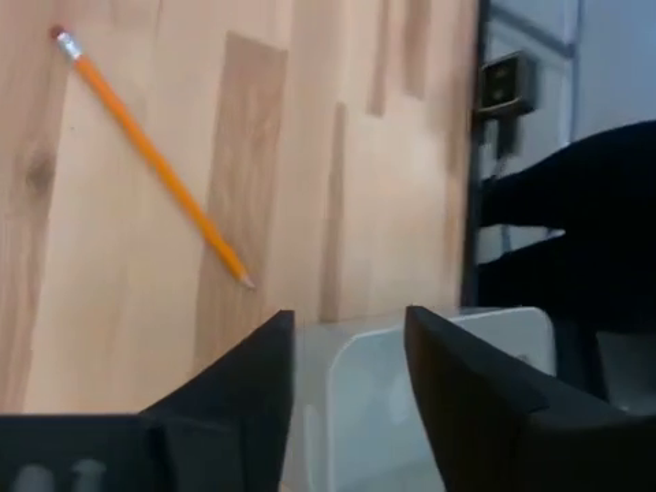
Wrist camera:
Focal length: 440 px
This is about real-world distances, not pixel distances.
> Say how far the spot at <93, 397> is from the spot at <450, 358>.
23.8 centimetres
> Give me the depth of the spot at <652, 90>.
205.6 centimetres
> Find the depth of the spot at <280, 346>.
8.3 centimetres
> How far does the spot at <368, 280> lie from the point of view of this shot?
35.1 centimetres
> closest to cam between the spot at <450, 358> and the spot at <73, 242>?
the spot at <450, 358>
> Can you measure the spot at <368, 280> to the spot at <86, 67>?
23.7 centimetres
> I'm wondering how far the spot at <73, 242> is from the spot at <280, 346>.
21.0 centimetres
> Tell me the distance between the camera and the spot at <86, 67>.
24.6 centimetres
